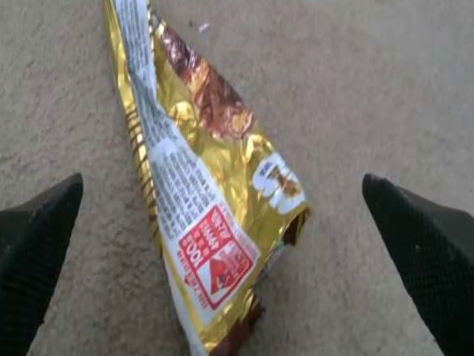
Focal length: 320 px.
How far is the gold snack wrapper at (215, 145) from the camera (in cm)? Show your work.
Actual size ~ 6.7 cm
Opposite edges: (137, 169), (262, 131)
Size in pixels = sqrt((262 - 137)**2 + (169 - 131)**2) = 131 px
Depth = focal length * actual size / size in pixels = 320 * 6.7 / 131 = 16.4 cm
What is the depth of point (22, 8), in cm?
22.0
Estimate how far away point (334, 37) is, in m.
0.265
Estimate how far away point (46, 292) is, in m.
0.093
